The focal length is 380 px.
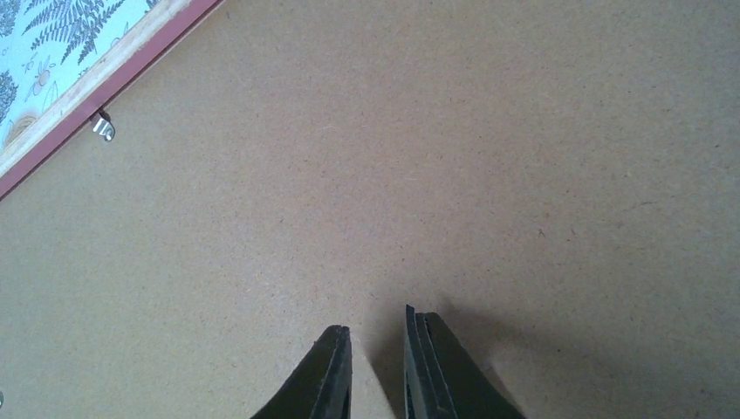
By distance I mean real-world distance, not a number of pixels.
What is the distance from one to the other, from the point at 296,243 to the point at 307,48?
0.074 metres

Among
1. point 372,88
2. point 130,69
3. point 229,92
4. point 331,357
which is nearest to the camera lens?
point 331,357

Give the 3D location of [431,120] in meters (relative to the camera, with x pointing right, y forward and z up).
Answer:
(0.019, 0.117, 0.029)

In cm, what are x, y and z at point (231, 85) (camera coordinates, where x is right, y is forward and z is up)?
(-5.8, 15.5, 5.3)

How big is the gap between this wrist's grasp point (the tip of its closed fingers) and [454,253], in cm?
3.3

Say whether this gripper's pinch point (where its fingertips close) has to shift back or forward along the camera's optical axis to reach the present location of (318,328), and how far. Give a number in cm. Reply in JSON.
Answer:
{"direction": "forward", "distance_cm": 2.3}

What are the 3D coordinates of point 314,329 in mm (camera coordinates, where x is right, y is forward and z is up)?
(-18, 118, -37)

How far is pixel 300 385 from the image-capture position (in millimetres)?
62

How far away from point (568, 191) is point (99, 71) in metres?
0.216

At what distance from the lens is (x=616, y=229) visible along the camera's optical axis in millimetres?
91

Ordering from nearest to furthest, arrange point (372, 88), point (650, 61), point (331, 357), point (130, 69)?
point (331, 357)
point (650, 61)
point (372, 88)
point (130, 69)

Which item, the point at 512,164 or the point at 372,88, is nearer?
the point at 512,164

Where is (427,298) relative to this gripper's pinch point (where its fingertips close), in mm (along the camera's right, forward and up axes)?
(14, 10, 10)

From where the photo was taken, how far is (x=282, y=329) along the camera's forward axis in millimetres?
123

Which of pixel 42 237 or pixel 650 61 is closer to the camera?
pixel 650 61

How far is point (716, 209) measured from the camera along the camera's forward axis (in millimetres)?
84

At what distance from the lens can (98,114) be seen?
0.189 meters

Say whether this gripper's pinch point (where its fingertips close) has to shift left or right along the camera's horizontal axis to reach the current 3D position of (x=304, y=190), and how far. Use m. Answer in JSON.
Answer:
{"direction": "left", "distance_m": 0.025}

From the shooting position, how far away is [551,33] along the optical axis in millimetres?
107

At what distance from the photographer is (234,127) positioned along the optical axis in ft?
0.491

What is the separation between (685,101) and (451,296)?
0.075m

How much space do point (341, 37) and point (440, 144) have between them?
5.8cm

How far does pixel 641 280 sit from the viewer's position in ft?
0.286

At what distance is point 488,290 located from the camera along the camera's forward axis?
10.0cm

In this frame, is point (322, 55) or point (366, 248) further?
point (322, 55)

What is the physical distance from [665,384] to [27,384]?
244 millimetres

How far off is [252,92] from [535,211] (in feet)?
0.376
